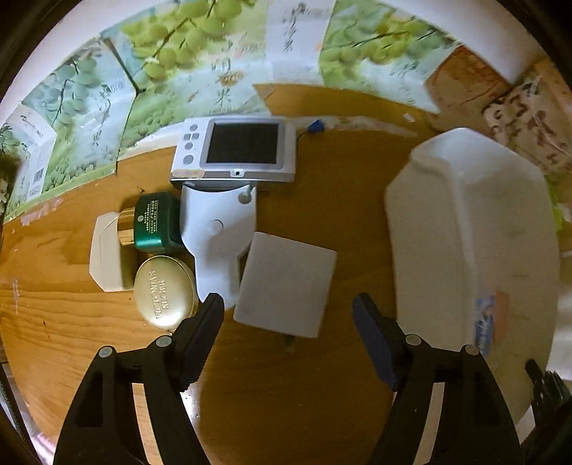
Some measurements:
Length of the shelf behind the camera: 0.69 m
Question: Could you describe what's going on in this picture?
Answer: A group of small objects sits close together on a wooden surface, with two black gripper fingers reaching in from the bottom. A pale open container stands on the right, and a strip of material printed with green grapes runs along the top.

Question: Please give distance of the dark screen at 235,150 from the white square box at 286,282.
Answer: about 9.5 cm

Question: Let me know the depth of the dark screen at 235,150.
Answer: about 14.2 cm

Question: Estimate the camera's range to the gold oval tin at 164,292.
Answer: about 12.6 cm

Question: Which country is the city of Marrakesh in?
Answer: Marrakesh is in Morocco.

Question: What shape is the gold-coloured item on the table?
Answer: Round, like a disc

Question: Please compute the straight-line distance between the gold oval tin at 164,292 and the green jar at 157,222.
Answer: about 4.6 cm

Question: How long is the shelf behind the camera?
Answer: The shelf behind the camera is 0.69 m long.

